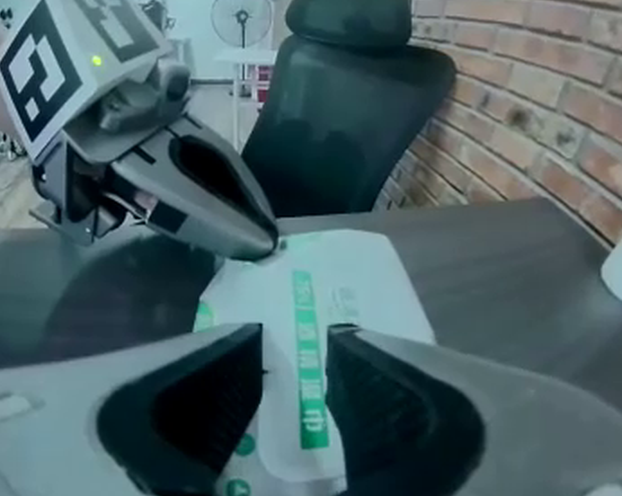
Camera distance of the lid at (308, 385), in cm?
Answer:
Somewhere near 12.4 cm.
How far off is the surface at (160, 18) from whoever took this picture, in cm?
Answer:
The surface at (160, 18) sits about 195.7 cm away.
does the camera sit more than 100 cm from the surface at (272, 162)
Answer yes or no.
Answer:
No
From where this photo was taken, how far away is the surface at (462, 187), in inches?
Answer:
Roughly 21.6 in from the viewpoint.
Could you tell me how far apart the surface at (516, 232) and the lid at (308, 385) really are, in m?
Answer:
It comes to 0.297 m.
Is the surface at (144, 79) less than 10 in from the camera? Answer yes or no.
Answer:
Yes
